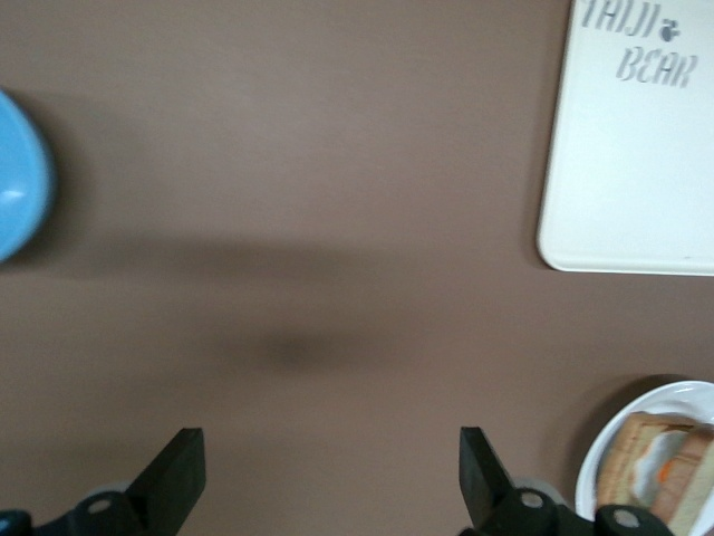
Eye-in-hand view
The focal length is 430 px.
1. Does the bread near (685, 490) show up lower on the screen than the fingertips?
yes
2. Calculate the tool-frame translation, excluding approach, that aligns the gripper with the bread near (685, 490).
right 324 mm, down 169 mm
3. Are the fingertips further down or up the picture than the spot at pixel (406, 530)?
up
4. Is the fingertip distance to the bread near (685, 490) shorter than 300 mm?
no
